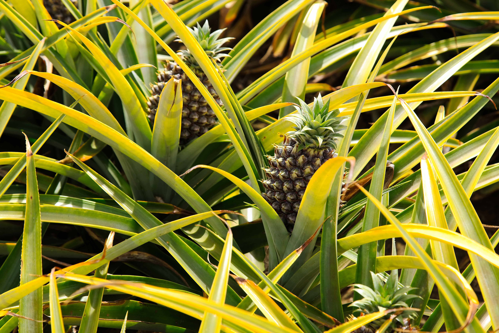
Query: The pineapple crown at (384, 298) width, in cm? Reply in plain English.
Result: It measures about 10.4 cm.
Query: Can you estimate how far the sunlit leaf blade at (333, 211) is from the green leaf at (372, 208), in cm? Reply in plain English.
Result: 7.4 cm
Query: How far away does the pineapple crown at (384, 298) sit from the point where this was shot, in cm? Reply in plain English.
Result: The pineapple crown at (384, 298) sits about 60.9 cm away.
